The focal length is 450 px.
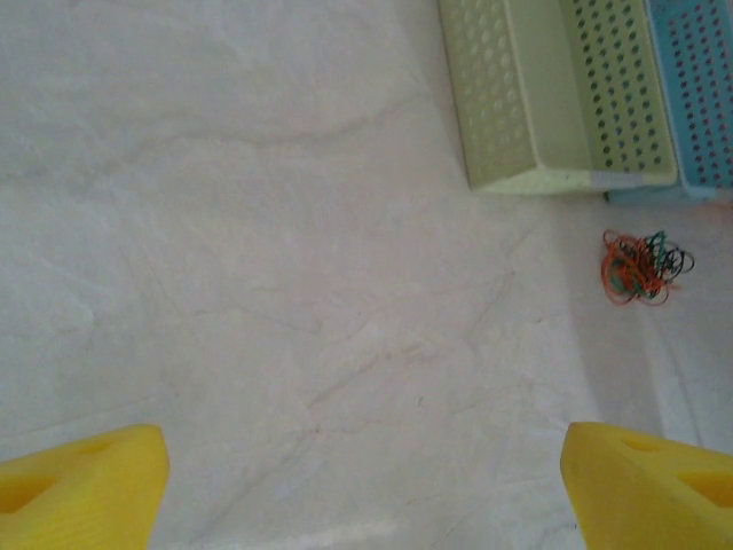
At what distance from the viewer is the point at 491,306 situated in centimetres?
40.6

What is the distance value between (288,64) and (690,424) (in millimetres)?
597

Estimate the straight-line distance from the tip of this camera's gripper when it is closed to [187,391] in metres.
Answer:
0.213

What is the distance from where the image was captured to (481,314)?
0.398 metres

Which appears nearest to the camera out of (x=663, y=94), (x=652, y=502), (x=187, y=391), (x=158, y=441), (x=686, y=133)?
(x=652, y=502)

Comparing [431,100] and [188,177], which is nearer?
[188,177]

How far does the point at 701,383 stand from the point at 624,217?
9.33 inches

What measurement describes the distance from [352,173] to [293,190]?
5.3 centimetres

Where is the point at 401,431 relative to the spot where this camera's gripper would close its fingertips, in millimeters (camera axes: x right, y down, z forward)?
(31, 83, 249)

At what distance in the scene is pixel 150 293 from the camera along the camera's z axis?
27.2 cm

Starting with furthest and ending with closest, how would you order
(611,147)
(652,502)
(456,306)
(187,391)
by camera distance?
(611,147) → (456,306) → (187,391) → (652,502)

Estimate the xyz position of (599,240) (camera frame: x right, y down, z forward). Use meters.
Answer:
(0.267, -0.041, 0.499)

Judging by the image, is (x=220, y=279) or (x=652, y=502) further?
(x=220, y=279)

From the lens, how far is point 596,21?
49.2 cm

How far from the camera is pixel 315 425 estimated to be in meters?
0.310

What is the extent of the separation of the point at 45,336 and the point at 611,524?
27.2 centimetres

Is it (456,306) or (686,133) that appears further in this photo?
(686,133)

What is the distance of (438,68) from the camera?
41.0 centimetres

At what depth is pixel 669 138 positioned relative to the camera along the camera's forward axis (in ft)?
1.425

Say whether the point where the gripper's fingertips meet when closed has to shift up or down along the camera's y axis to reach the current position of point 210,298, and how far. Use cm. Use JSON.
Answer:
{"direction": "up", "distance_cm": 2.1}

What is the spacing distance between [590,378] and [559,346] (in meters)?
0.056

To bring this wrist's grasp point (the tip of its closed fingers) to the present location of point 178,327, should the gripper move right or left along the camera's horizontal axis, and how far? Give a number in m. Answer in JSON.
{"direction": "left", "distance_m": 0.113}

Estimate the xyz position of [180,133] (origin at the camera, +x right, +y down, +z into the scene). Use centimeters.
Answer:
(-11.8, -9.4, 29.4)

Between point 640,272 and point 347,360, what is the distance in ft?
1.180

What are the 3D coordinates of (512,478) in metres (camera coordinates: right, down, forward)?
(0.133, 0.176, 0.389)

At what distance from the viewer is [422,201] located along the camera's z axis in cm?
38.4

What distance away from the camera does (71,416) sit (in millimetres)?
244
